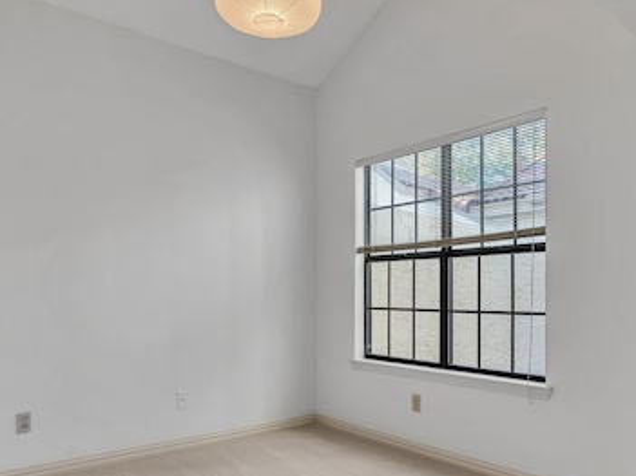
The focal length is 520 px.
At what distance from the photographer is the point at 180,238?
3.68m

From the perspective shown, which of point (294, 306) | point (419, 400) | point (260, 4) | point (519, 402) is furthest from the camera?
point (294, 306)

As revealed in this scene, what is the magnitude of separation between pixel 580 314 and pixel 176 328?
2545 mm

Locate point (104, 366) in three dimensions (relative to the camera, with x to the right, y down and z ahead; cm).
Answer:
(-136, 83, 329)

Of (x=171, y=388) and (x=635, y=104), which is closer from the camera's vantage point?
(x=635, y=104)

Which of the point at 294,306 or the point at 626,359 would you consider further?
the point at 294,306

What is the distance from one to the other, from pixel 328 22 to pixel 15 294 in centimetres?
273

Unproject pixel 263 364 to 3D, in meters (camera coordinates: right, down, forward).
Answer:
(-0.42, 1.00, 3.99)

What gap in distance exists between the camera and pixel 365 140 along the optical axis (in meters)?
4.02

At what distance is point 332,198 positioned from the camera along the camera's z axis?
427cm

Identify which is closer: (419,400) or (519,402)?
(519,402)

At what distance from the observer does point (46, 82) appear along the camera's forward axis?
3.27 metres

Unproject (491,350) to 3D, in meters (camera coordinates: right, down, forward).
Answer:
(1.07, 0.70, 3.11)

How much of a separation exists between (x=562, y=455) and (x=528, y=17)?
239 centimetres

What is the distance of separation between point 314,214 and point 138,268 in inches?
60.4

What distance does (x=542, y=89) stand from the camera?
2.89 meters

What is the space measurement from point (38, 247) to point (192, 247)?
3.16 feet

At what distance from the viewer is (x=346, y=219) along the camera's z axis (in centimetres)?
411

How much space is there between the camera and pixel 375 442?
11.9ft

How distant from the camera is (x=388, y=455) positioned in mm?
3334

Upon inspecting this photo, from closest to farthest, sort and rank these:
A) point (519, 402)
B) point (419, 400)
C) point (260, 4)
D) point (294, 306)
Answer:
point (260, 4), point (519, 402), point (419, 400), point (294, 306)

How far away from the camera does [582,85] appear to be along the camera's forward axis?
2720 mm

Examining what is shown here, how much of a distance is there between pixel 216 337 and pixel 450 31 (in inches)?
102
